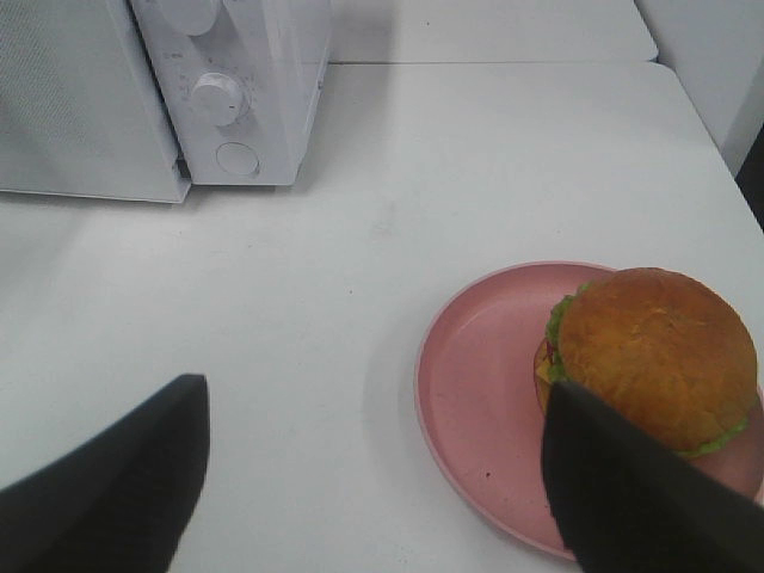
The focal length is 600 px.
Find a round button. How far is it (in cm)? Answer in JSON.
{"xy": [236, 158], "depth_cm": 50.1}
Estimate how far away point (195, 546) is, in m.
0.34
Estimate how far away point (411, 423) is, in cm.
38.7
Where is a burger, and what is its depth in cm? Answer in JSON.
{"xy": [646, 337], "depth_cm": 31.2}
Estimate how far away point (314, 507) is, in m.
0.35
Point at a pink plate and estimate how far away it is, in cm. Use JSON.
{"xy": [481, 420], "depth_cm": 38.1}
